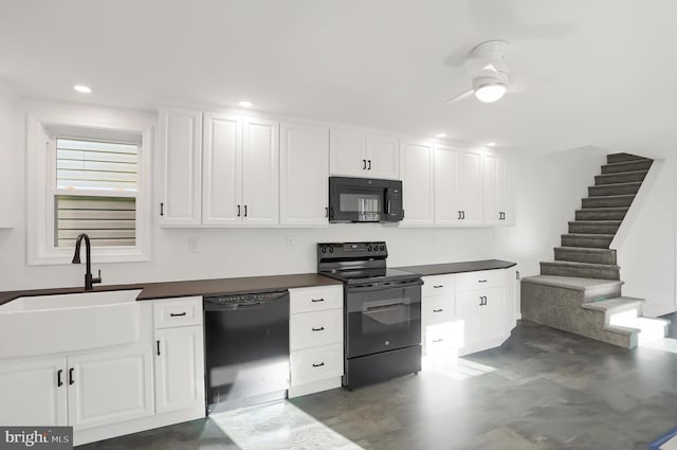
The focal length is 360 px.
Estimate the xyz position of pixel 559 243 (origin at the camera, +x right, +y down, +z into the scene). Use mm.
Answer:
(3555, 290, 5734)

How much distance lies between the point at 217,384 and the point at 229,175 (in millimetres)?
1638

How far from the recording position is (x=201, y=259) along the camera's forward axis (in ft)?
10.5

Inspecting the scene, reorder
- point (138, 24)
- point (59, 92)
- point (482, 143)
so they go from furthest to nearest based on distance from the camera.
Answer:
point (482, 143), point (59, 92), point (138, 24)

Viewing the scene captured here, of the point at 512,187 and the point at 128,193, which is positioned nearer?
the point at 128,193

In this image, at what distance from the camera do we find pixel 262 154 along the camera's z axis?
3119mm

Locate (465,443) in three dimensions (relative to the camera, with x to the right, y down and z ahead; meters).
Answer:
(0.83, 1.41, 2.31)

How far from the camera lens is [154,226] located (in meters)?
3.06

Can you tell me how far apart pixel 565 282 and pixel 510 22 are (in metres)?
4.14

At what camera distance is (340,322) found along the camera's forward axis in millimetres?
3072

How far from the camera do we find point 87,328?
223cm

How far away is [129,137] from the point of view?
3.08m

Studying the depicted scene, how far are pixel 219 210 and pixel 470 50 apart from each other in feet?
7.10

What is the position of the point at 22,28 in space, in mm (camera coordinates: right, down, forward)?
(-1585, -987, 1785)

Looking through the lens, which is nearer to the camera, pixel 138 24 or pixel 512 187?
pixel 138 24

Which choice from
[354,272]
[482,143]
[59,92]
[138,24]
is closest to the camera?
[138,24]

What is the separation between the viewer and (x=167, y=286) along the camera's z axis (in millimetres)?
2881

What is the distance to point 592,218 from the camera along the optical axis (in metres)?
5.73

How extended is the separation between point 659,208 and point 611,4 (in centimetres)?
523

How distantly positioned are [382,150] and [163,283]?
2.42 m

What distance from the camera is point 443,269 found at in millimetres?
3904

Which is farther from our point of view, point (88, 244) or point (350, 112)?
point (350, 112)

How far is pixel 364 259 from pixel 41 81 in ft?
9.90
